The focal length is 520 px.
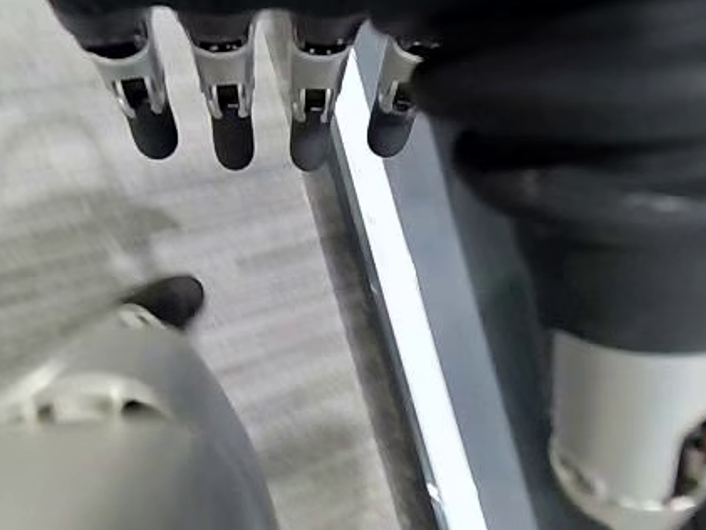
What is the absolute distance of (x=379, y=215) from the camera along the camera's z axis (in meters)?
0.56

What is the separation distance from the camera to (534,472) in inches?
21.76

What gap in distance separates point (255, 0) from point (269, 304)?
1.777 feet

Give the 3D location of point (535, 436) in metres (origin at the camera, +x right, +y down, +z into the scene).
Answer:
(0.186, 0.178, 0.557)

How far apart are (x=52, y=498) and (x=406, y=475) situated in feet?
1.95

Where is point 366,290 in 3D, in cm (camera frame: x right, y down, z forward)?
(1.6, 3.3, 66.1)

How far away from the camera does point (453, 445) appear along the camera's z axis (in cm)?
53.4

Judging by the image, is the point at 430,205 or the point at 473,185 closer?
the point at 473,185

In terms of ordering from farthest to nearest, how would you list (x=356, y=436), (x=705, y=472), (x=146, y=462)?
(x=356, y=436)
(x=146, y=462)
(x=705, y=472)

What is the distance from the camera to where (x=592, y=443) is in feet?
0.22

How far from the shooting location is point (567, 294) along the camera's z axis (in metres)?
0.06

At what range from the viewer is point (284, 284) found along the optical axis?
0.62 m

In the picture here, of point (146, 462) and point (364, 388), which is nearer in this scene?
point (146, 462)

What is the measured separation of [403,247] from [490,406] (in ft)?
0.60

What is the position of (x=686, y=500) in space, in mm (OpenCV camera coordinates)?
(39, 28, 65)

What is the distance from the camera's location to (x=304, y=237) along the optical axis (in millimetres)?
634

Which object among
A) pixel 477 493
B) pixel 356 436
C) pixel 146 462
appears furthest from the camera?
pixel 356 436

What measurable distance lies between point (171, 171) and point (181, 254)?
0.09 metres

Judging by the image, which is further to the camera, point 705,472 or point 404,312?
point 404,312

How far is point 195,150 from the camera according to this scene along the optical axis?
0.59m

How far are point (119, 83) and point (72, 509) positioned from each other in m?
0.11

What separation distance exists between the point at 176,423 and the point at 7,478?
0.182 feet

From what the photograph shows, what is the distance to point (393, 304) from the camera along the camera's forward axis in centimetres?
55.4
